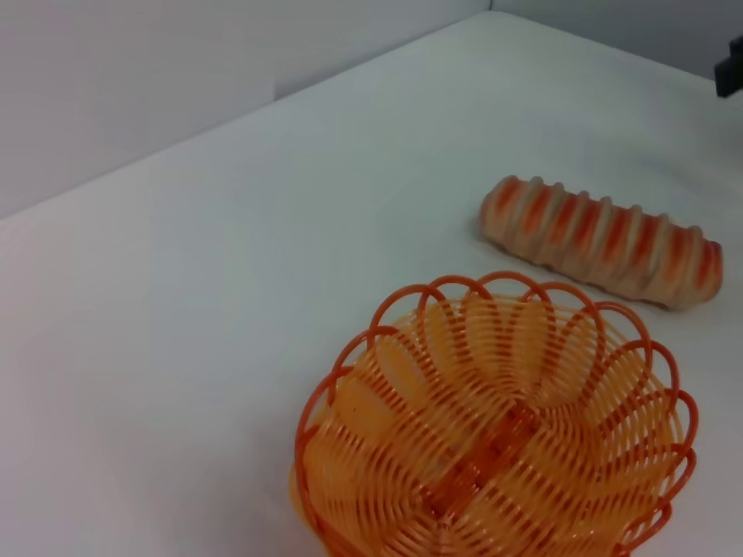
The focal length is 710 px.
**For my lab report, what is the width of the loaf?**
approx. 4.9 centimetres

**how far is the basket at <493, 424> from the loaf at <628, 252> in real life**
approx. 14.5 centimetres

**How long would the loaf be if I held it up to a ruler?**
approx. 13.7 centimetres

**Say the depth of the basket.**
approx. 30.9 centimetres

